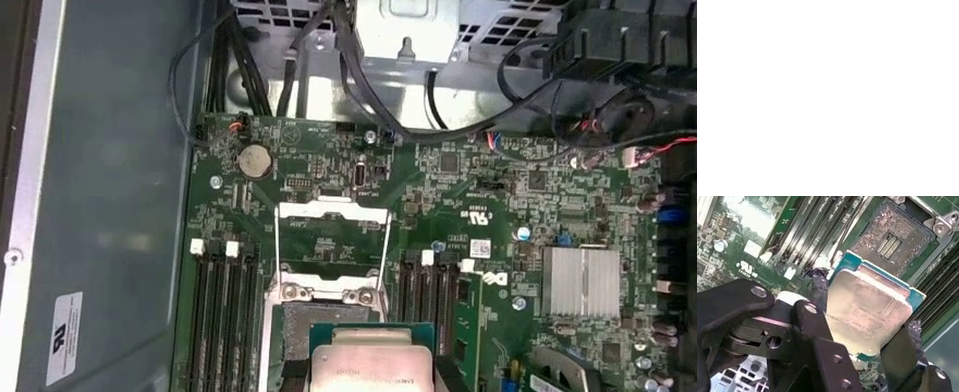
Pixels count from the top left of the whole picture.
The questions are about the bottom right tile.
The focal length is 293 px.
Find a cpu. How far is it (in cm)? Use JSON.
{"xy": [870, 300], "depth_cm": 14.0}
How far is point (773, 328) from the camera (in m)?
0.101
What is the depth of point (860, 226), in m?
0.233
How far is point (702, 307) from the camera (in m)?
0.083
